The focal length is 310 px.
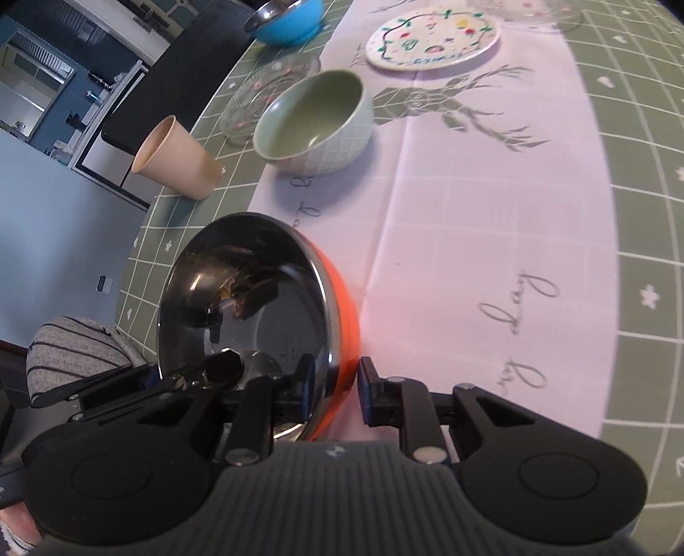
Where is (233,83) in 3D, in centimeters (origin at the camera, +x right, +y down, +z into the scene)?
(-16.7, -33.1, 42.4)

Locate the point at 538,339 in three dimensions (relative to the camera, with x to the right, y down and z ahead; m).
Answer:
(0.108, 0.028, 0.145)

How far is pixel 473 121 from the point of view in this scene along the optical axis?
0.202 metres

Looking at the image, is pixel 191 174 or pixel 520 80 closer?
pixel 520 80

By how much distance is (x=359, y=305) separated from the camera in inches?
7.98

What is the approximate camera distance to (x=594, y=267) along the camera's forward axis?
138 millimetres

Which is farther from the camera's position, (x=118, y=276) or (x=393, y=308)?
(x=118, y=276)

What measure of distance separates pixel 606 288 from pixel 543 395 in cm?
7.0

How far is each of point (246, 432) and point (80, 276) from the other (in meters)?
1.767

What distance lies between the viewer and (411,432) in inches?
2.58

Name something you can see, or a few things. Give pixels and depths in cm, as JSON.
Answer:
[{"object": "white runner", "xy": [492, 240], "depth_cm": 17.3}]

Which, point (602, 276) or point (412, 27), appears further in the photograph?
point (412, 27)

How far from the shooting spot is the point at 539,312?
5.84 inches

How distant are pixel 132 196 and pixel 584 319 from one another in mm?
1965

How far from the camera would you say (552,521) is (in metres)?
0.032

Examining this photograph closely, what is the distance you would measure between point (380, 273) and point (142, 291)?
30.4 cm

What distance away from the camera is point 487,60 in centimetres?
21.3

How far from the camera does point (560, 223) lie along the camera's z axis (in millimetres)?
155
